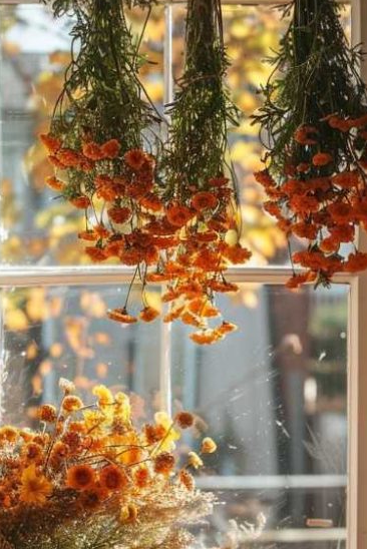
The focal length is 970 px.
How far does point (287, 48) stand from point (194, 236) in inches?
14.8

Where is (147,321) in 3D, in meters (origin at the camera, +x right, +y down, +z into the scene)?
(-0.06, 0.08, 1.57)

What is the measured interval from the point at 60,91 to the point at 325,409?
833mm

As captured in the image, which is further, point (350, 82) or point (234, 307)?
point (234, 307)

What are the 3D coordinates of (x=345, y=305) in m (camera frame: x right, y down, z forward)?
(0.33, 0.06, 1.96)

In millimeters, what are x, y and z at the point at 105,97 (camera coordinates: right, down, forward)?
(-133, -302, 1684)

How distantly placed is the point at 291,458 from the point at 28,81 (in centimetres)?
92

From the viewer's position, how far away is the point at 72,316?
77.0 inches

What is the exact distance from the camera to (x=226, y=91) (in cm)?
171

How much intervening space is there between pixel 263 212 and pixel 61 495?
69 cm

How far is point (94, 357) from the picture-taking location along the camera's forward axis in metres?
1.96

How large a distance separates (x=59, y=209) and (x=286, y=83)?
1.80 feet

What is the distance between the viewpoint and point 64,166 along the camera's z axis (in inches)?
63.9

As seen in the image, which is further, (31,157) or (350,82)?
(31,157)

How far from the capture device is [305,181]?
1567 mm

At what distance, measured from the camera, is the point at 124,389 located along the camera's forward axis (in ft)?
6.41

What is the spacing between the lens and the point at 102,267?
1958 mm

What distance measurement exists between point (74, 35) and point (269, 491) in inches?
37.5

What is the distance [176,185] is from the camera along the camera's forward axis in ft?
5.46

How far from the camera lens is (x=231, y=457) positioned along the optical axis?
1.95 m

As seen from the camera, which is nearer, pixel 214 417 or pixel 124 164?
pixel 124 164
